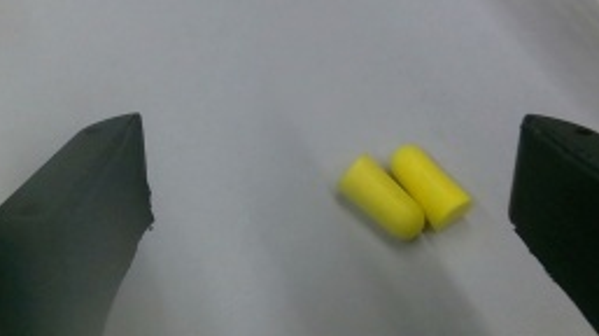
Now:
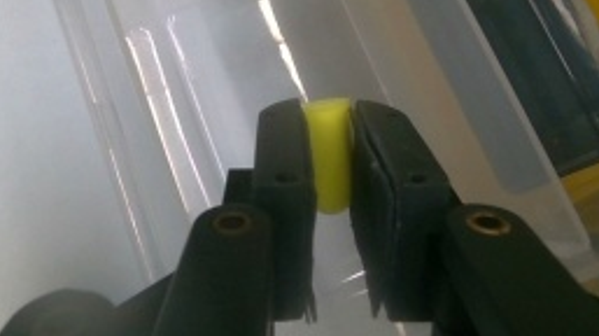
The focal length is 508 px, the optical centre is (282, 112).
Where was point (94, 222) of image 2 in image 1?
[475, 30]
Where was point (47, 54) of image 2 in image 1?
out of view
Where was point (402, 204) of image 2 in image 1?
on the gripper
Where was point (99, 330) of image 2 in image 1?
on the gripper
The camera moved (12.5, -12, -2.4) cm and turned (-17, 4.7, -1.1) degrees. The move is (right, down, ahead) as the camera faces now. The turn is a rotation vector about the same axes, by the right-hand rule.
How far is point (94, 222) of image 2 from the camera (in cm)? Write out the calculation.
Match in image 1: (475, 30)
Lens distortion: small
Corrected for the turn = (475, 30) rotated by (17, -4.7, 1.1) degrees = (448, -129)
Disparity in x = 448 − 94 = 354 px
Pixels from centre = 448 − 282 = 166 px
Depth = (focal length × move right − pixels from centre × move ahead) ÷ disparity = (508 × 12.5 − 166 × (-2.4)) ÷ 354 = (6350 − (-398.4)) ÷ 354 = 6748.4 ÷ 354 = 19.1 cm
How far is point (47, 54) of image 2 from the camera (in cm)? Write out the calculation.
Match in image 1: out of view, so can't triangulate
Estimated depth ≈ 20.4 cm
